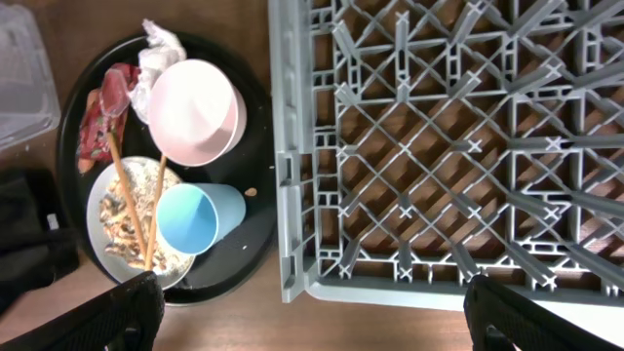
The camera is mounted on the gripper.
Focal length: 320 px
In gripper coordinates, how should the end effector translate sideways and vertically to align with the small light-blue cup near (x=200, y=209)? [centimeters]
Left by 13.1 centimeters and down by 12.2 centimeters
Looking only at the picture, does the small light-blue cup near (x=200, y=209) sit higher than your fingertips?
Yes
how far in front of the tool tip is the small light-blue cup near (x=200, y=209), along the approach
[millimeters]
251 millimeters
